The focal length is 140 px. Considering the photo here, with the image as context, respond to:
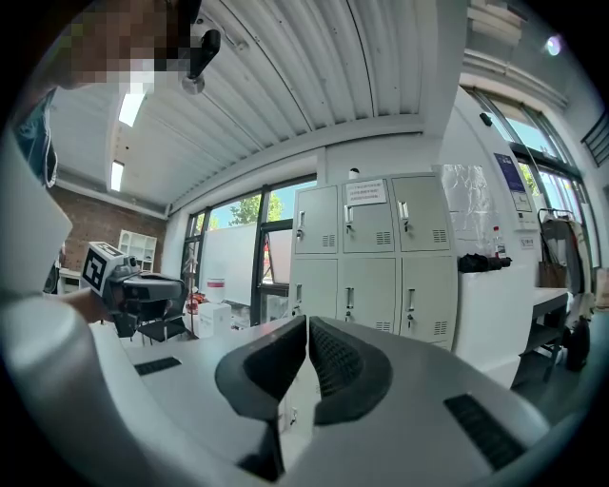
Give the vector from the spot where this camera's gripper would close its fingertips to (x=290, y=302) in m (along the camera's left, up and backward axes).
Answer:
(0.086, -0.309, -0.738)

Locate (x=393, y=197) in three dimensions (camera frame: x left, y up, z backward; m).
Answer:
(-0.494, 0.265, -0.716)

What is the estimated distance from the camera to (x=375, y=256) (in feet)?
2.305

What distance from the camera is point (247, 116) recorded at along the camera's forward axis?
51.68 inches

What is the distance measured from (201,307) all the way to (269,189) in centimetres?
195.5

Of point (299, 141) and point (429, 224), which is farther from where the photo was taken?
point (299, 141)

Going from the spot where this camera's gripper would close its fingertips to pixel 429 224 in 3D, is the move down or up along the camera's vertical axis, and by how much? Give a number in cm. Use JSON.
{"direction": "up", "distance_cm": 15.4}

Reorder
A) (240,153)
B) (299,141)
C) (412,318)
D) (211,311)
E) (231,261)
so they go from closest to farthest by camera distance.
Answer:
(412,318)
(211,311)
(299,141)
(240,153)
(231,261)

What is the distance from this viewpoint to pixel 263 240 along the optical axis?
2093 mm

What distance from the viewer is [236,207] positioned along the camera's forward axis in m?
2.544

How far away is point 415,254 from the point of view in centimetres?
62.1

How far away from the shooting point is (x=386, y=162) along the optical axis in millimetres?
1253

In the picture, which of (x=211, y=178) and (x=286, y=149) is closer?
(x=286, y=149)

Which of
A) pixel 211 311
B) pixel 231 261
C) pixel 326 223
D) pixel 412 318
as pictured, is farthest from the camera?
pixel 231 261

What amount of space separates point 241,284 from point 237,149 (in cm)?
209.3

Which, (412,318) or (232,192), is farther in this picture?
(232,192)

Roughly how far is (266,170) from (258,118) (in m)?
0.702

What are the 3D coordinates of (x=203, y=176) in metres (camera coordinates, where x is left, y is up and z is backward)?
(2.044, 1.353, -2.346)

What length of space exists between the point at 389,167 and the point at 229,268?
2.681 metres

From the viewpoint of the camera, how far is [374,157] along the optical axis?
4.323ft

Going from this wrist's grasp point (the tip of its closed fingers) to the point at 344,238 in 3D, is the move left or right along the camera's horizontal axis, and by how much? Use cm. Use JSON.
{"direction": "right", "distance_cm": 22.6}

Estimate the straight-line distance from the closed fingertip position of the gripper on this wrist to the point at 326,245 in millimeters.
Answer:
729

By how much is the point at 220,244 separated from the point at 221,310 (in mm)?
1450

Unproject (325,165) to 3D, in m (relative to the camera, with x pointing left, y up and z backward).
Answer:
(-0.227, 0.891, -1.506)

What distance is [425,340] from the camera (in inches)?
19.96

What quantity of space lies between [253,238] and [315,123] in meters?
1.822

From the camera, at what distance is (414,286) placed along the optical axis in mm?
593
